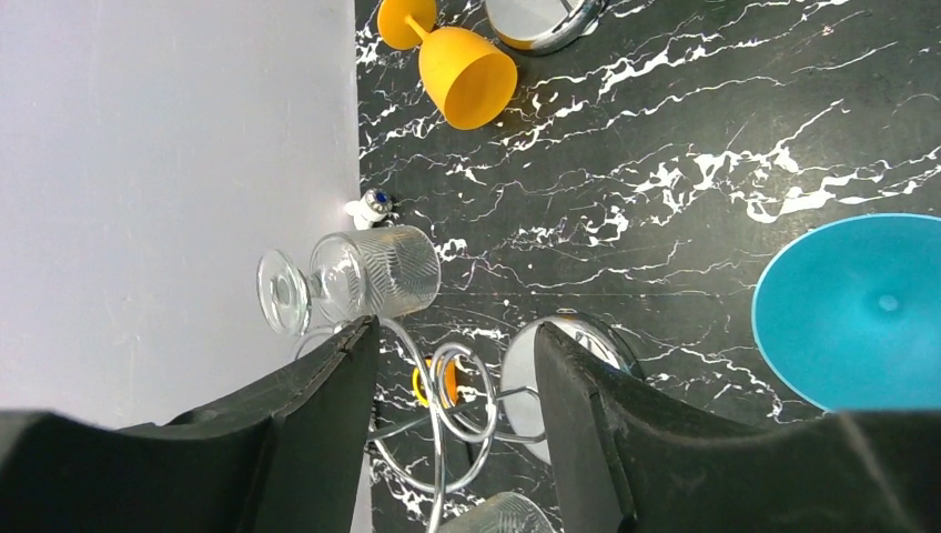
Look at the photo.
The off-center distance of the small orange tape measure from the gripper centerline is 1.3cm to the left.
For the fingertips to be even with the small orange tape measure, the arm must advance 18.9cm.
